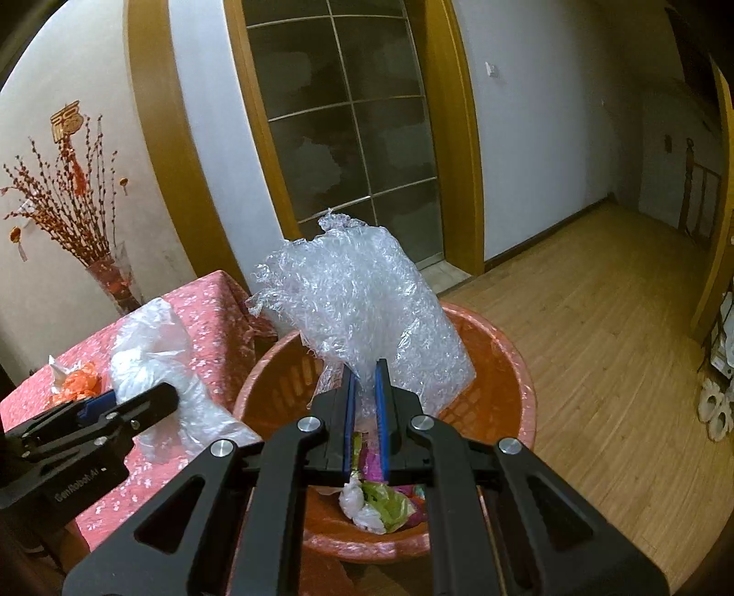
[request] is point (177, 352) more distant from the lens than point (364, 57)
(A) No (B) Yes
[reply] A
[request] distance from camera to point (405, 300)?
(A) 13.3 centimetres (B) 8.8 centimetres (C) 20.1 centimetres
[reply] A
[request] What's the camera depth reading for point (375, 211)?
(A) 76.8 centimetres (B) 145.8 centimetres
[reply] B
[request] Distance of point (171, 444) relative to point (364, 57)?
(A) 155.7 centimetres (B) 252.8 centimetres (C) 95.9 centimetres
[reply] A
[request] which one is more distant point (171, 444) or point (216, 153)
(A) point (171, 444) (B) point (216, 153)
[reply] B
[request] Work out how far point (216, 153) is from point (177, 352).
(A) 87.5 centimetres (B) 740.5 centimetres (C) 178.3 centimetres (D) 363.3 centimetres
[reply] A
